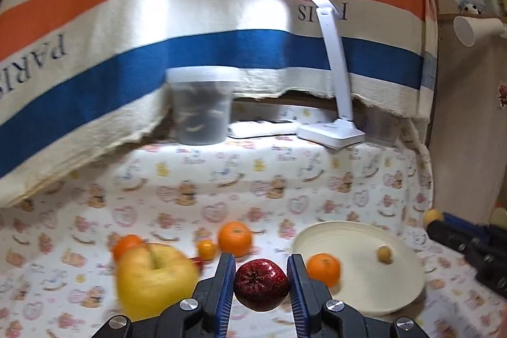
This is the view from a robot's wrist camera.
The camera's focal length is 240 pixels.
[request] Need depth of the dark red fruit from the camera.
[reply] 4.1 inches
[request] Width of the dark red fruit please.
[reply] 1.1 inches
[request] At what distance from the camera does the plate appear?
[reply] 10.3 inches
